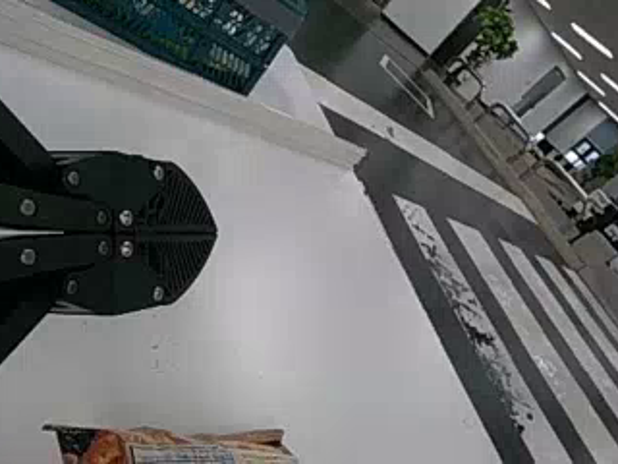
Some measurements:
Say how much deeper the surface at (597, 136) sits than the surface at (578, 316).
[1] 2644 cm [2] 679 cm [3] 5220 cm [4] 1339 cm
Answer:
2
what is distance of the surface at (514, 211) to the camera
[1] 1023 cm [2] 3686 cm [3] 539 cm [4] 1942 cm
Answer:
3
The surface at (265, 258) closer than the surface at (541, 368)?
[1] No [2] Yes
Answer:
2
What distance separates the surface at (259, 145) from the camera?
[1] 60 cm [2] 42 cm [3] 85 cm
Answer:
1
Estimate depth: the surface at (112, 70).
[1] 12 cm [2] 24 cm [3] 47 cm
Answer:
3
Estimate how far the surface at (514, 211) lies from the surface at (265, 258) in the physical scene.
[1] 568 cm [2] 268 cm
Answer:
1
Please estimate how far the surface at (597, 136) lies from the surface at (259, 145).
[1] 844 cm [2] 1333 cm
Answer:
2
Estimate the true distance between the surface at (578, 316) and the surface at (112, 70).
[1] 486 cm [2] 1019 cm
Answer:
1
